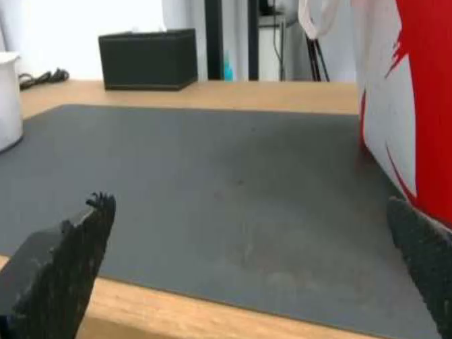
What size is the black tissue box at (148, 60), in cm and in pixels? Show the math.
True span ~ 22.8 cm
Endpoints: (101, 64), (196, 58)
Apparent span = sqrt((196 - 101)**2 + (64 - 58)**2) = 95 px
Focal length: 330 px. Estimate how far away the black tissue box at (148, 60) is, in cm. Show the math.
Depth = focal length * true span / apparent span = 330 * 22.8 / 95 = 79.2 cm
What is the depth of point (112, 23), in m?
0.889
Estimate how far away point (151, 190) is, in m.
0.359
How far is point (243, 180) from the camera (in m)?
0.363
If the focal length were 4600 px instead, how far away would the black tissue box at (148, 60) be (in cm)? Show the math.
Depth = focal length * true span / apparent span = 4600 * 22.8 / 95 = 1104.0 cm
